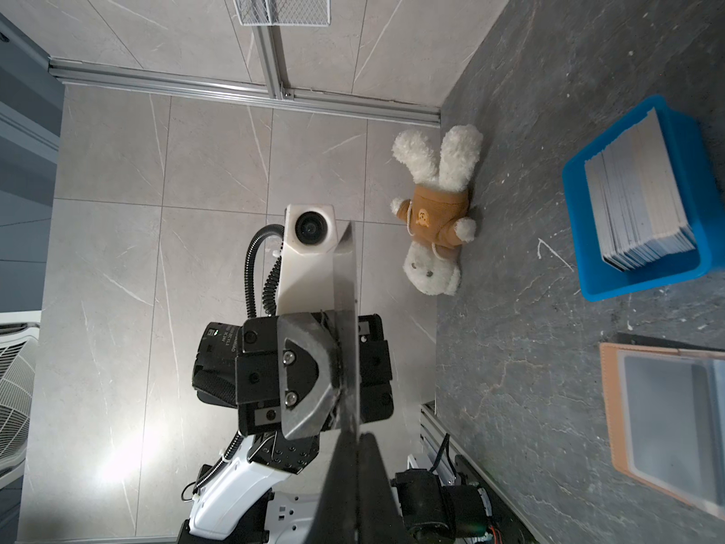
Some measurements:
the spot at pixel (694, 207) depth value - 204 millimeters
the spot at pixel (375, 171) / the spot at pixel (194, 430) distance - 760 millimeters
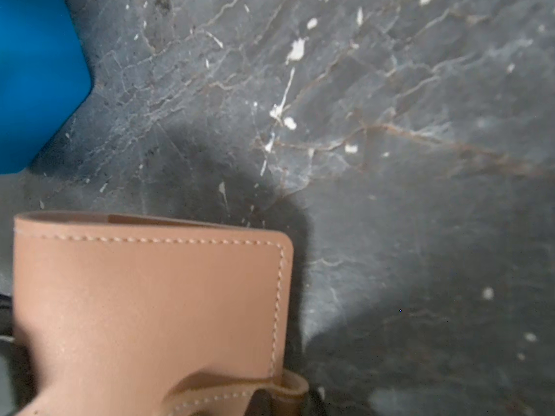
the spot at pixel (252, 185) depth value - 110 millimeters
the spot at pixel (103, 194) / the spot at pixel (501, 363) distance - 156 millimeters
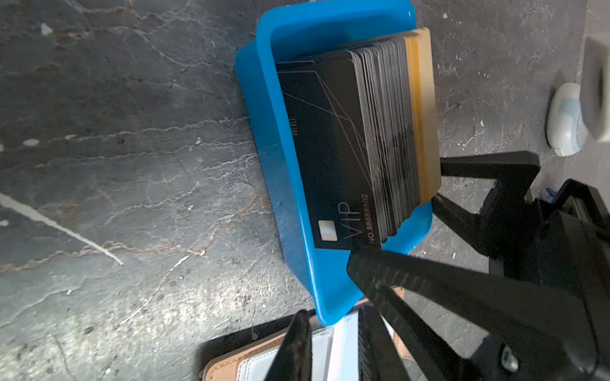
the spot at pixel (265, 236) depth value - 172 millimeters
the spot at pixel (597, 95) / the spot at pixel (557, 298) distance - 63 millimeters
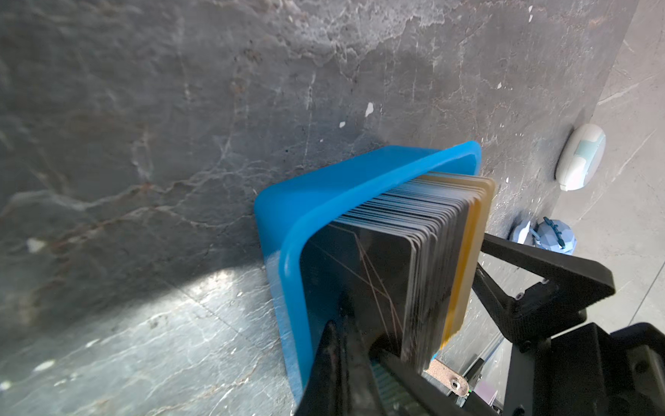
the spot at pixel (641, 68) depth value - 444 millimeters
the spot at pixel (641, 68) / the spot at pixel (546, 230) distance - 349 millimeters
